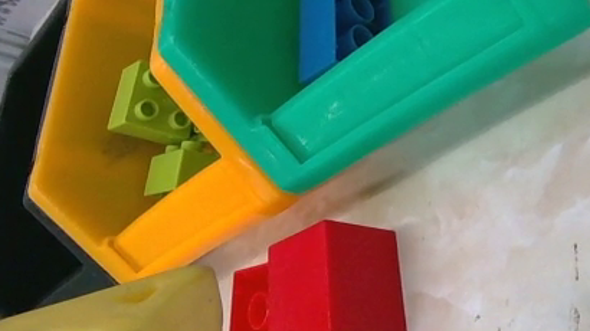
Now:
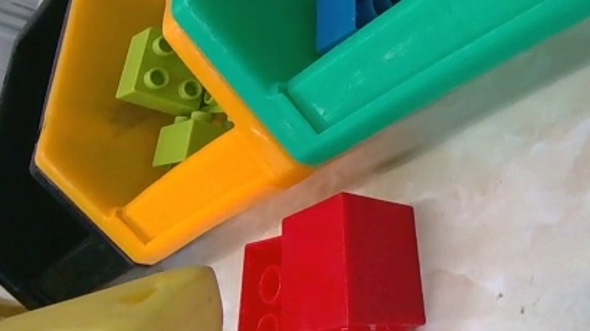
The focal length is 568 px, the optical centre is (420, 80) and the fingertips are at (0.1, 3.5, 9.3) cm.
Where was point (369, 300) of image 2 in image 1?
[353, 323]
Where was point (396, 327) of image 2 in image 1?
out of view
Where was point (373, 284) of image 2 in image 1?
[356, 308]
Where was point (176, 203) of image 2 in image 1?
[166, 232]
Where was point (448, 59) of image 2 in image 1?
[421, 91]
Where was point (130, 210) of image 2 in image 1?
[121, 240]
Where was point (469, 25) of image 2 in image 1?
[441, 58]
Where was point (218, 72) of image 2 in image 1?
[203, 106]
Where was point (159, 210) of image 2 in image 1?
[149, 239]
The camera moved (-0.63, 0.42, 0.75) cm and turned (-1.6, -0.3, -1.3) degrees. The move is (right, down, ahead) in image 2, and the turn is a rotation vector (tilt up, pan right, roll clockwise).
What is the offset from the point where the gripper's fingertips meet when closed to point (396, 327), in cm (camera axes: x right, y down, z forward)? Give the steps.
Same point in image 1: out of view, so can't triangulate
Depth by eye ≈ 16.9 cm
Right of the camera = (x − centre x) × depth ÷ focal length = (396 − 420) × 16.9 ÷ 568 = -0.7 cm
Down from the camera = (y − centre y) × depth ÷ focal length = (327 − 80) × 16.9 ÷ 568 = 7.3 cm
Offset = (right, down, depth) − fingertips = (-0.7, 7.3, 16.9) − (0.1, 3.5, 9.3) = (-0.8, 3.8, 7.6) cm
Between the fingers? no
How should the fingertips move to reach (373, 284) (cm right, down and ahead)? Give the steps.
Same point in image 1: (356, 308)
Lens distortion: small
Corrected for the turn = (356, 308) rotated by (1.6, 0.3, 1.3) degrees = (355, 288)
Shift in x = 355 − 373 = -18 px
Pixels from centre = 355 − 420 = -65 px
Depth = (focal length × move right − pixels from centre × move ahead) ÷ shift = (568 × (-0.63) − (-65) × 0.75) ÷ (-18) = (-357.84 − (-48.75)) ÷ (-18) = -309.09 ÷ (-18) = 17.2 cm
Right of the camera = (x − centre x) × depth ÷ focal length = (373 − 420) × 17.2 ÷ 568 = -1.4 cm
Down from the camera = (y − centre y) × depth ÷ focal length = (284 − 80) × 17.2 ÷ 568 = 6.2 cm
Offset = (right, down, depth) − fingertips = (-1.4, 6.2, 17.2) − (0.1, 3.5, 9.3) = (-1.5, 2.7, 7.9) cm
Between the fingers? no
